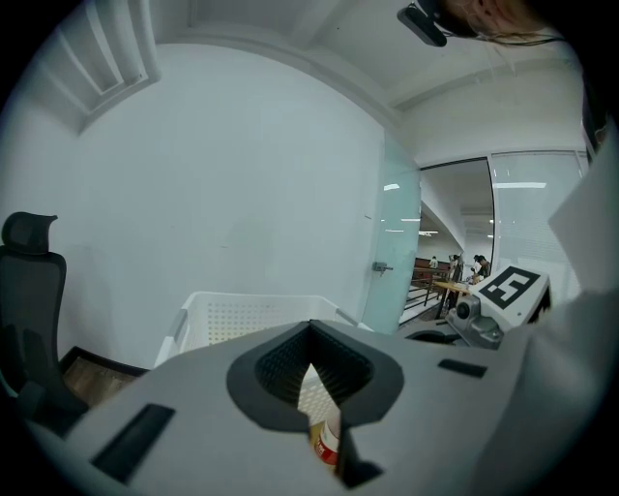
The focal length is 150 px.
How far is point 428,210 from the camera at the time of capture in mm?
2324

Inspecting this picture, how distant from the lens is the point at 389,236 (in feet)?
4.15

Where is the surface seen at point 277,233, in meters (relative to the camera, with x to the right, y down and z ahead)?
(-0.193, -0.083, 0.856)

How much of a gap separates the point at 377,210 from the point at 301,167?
0.82 m

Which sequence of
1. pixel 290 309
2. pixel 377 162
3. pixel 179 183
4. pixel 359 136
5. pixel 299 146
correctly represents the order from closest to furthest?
pixel 290 309, pixel 179 183, pixel 299 146, pixel 359 136, pixel 377 162

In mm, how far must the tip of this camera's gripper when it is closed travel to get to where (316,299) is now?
341

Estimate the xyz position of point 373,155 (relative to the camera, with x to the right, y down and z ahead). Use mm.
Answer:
(615, -884, 1193)

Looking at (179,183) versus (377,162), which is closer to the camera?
(179,183)

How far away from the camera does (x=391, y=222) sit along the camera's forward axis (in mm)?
1261

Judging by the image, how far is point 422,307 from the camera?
2744mm

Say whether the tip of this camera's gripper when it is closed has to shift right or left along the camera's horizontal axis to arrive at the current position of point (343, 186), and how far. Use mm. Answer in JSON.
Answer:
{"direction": "right", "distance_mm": 256}

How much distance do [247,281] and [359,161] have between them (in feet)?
4.14

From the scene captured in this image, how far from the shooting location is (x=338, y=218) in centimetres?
106.3

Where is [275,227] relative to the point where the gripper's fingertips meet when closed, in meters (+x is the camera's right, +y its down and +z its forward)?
(-0.210, -0.176, 0.734)

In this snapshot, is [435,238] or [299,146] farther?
[435,238]

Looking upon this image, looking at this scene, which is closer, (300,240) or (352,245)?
(300,240)

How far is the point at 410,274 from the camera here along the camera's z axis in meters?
1.57

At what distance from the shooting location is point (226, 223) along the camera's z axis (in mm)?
712

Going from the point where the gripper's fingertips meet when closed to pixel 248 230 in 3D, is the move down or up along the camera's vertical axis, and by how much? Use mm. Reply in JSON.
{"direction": "up", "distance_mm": 152}

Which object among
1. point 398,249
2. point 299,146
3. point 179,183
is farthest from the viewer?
point 398,249

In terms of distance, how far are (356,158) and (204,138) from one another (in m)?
1.10

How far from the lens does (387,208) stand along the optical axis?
3.996 feet

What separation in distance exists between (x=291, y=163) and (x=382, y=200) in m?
0.88

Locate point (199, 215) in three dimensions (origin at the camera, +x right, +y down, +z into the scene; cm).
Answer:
(-56.5, -16.7, 64.0)

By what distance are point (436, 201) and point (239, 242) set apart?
11.717ft

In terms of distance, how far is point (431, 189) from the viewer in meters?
2.22

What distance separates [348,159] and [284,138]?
538mm
